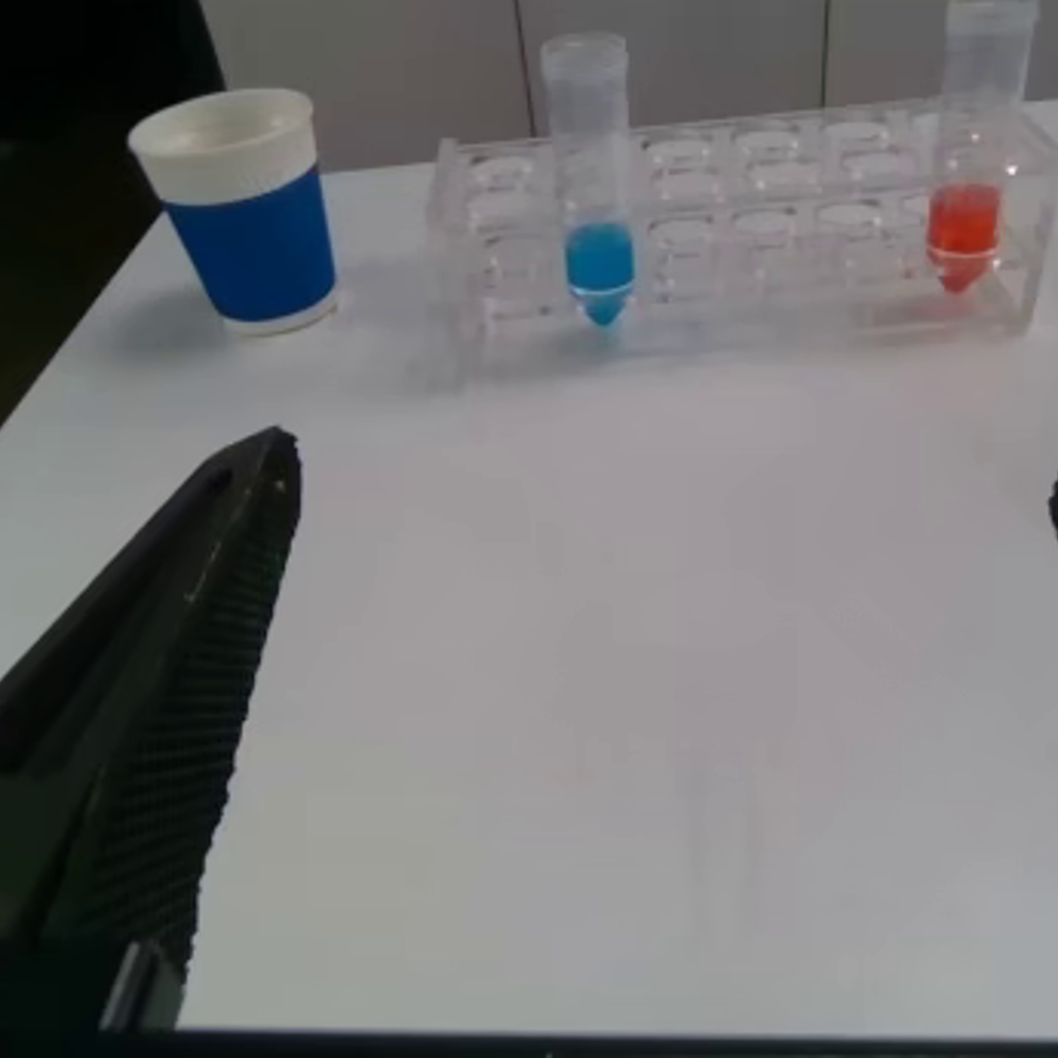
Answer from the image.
The overall length of the blue-and-white paper cup works out to 10.6 centimetres.
To grasp the blue-and-white paper cup, the gripper must open about 6.5 centimetres.
